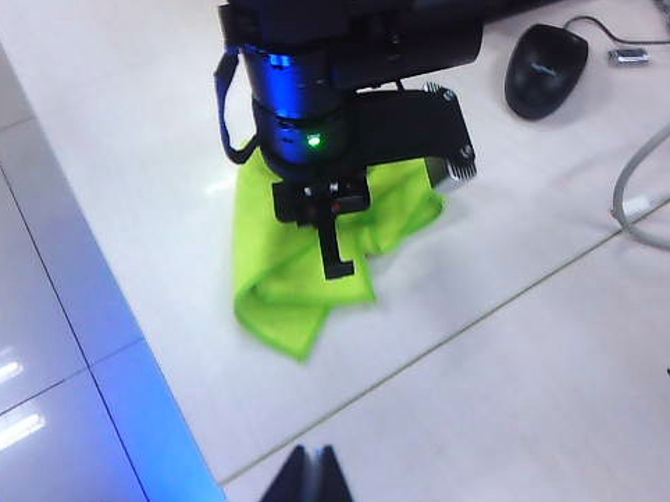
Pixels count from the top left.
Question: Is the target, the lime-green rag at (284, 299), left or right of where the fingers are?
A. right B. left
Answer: B.

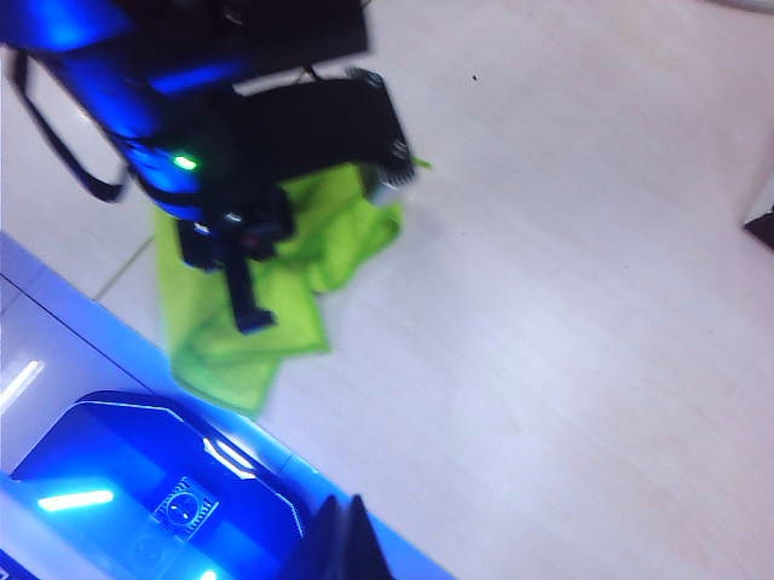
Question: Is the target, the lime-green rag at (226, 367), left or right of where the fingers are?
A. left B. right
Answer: A.

